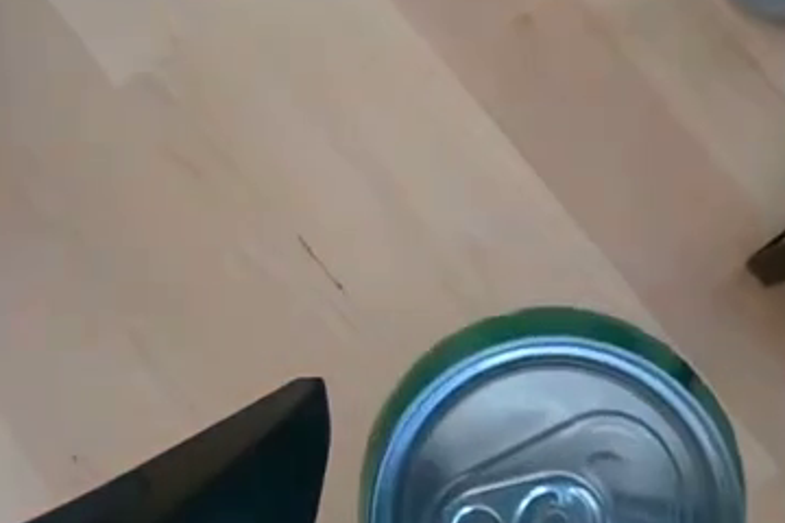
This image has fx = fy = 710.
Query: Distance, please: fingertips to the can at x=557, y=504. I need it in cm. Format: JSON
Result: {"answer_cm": 1.4}
